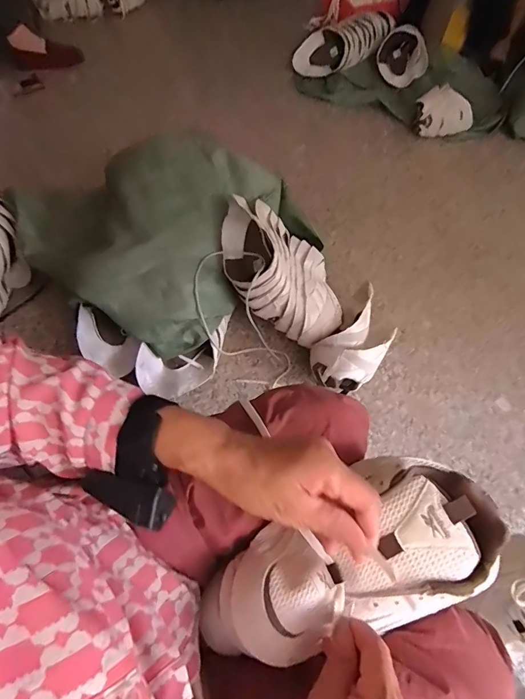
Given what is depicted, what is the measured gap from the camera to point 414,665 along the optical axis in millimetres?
312

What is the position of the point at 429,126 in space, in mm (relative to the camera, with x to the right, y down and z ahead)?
(549, -733, 1291)

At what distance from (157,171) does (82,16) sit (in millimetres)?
1147

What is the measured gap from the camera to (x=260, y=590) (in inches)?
12.84

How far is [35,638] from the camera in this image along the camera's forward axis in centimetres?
20.0

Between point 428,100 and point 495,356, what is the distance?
857 millimetres

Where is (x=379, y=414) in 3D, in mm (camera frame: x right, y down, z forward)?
(257, 144, 863)

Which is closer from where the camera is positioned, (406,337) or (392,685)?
(392,685)

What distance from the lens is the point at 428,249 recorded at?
43.70 inches

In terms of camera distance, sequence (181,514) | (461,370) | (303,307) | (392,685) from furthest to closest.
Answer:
1. (461,370)
2. (303,307)
3. (181,514)
4. (392,685)

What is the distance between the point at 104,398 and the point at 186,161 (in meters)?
0.65

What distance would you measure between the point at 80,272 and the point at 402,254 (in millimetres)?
819

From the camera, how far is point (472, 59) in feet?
4.82

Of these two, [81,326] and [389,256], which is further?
[389,256]

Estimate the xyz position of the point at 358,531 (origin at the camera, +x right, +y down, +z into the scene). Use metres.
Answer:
(0.068, 0.129, 0.277)

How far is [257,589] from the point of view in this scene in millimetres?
329

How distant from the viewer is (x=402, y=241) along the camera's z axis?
111.4 centimetres

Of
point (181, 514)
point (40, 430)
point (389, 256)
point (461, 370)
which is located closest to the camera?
point (40, 430)

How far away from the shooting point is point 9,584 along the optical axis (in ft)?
0.67

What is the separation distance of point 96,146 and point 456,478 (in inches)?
54.94

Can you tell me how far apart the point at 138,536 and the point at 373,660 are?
0.21 metres

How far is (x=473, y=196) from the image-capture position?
1.23 meters

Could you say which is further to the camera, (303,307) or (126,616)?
(303,307)
